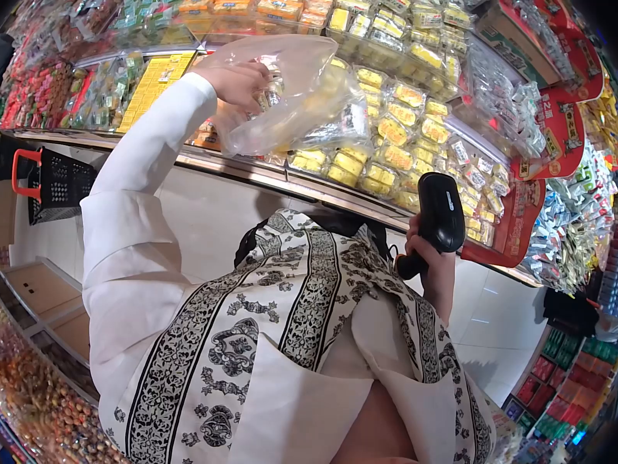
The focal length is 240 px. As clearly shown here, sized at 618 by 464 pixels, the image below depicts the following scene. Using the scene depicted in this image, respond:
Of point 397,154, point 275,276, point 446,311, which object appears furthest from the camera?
point 397,154

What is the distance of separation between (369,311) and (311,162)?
0.295 meters

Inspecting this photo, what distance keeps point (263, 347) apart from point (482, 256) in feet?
2.550

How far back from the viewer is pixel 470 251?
64.8cm

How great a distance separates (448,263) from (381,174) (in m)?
0.216

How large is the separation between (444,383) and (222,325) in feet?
0.715

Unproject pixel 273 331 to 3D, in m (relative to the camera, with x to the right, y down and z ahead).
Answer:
(-0.028, 0.081, 0.180)

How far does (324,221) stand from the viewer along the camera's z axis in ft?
1.445

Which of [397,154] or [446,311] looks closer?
[446,311]

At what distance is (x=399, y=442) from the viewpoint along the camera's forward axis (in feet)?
0.385

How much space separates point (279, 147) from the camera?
0.408 metres

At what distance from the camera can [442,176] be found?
269 mm

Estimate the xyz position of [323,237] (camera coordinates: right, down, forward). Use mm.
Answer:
(20, 8, 333)

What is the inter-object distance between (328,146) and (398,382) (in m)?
0.371

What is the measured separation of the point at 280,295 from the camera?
0.203 m

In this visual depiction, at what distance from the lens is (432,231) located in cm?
25.5

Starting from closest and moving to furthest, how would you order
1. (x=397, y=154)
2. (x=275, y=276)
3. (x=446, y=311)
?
(x=275, y=276)
(x=446, y=311)
(x=397, y=154)

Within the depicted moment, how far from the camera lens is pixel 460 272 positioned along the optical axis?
147.2 cm

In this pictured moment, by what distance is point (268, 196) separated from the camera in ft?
4.536

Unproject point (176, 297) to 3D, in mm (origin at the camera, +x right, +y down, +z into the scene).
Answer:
(-114, 56, 177)

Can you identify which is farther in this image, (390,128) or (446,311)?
(390,128)

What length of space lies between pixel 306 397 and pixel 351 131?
14.52 inches

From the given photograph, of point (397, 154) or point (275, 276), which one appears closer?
point (275, 276)
